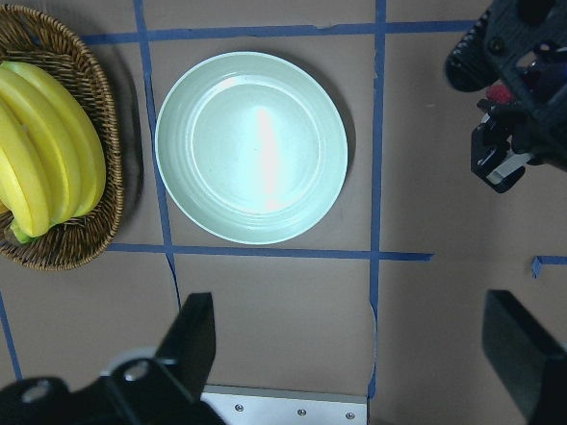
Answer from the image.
Camera view: the plate near (x=251, y=138) left or right of the gripper?
(1) right (2) left
Answer: 2
Distance the end effector must still advance to draw level with the plate near (x=251, y=138)?
(1) 32.0 cm (2) 49.3 cm
Answer: 1
Looking at the wrist camera feed, what's the up/down separation between the plate near (x=251, y=138) and the gripper's pointing line?
(1) up: 2.9 cm (2) down: 2.9 cm
Answer: 1
